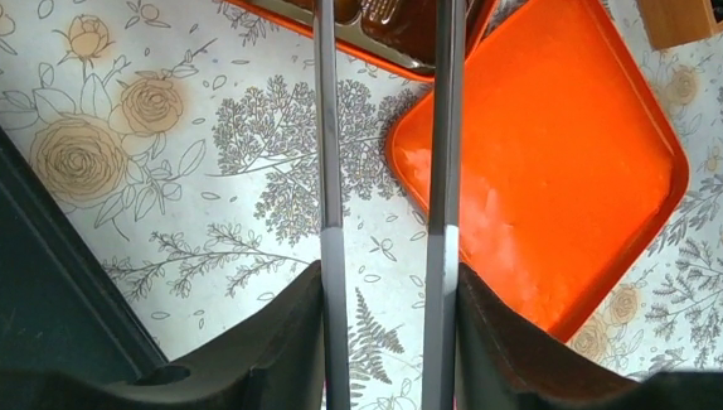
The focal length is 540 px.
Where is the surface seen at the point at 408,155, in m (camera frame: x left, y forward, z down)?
(-0.028, 0.309, -0.028)

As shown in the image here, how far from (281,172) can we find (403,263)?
0.289ft

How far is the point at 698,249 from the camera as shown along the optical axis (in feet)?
1.330

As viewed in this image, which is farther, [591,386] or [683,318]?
[683,318]

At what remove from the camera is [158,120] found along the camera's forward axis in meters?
0.266

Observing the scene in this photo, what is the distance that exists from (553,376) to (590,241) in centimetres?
31.5

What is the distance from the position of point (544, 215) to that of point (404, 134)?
0.366 feet

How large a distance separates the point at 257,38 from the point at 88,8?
3.01 inches

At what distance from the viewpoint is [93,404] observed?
40 millimetres

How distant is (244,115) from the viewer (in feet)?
0.920

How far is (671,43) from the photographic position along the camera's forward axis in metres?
0.365

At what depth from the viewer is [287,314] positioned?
0.105 metres

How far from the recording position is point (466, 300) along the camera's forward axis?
0.113 meters

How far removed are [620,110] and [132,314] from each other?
327 millimetres

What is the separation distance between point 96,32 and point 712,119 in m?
0.426

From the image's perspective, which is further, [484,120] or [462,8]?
[484,120]

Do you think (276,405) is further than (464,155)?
No

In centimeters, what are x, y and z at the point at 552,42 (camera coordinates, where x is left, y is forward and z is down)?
(-12.4, 34.3, -10.6)

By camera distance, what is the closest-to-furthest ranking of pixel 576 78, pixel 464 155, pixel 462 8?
pixel 462 8
pixel 464 155
pixel 576 78

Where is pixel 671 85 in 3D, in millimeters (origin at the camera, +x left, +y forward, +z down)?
(-234, 389, -90)

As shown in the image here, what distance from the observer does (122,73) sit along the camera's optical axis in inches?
10.24

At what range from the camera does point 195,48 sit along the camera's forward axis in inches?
10.68

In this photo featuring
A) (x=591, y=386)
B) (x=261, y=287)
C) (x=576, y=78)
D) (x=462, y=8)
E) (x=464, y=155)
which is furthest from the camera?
(x=576, y=78)
